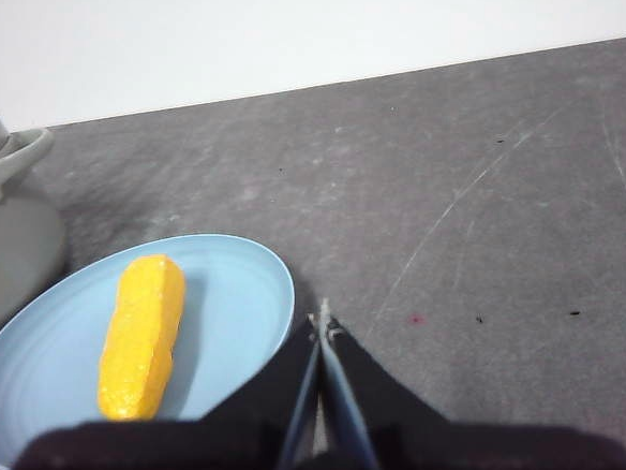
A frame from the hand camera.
**Question:** Has the surface at (x=158, y=178) got more than 40 in of space between it and the camera?
**Answer:** Nope

**Question:** Has the surface at (x=356, y=138) got more than 50 in of space between it and the camera?
**Answer:** Nope

**Question:** Has the surface at (x=339, y=350) got more than 2 in of space between it and the camera?
**Answer:** Yep

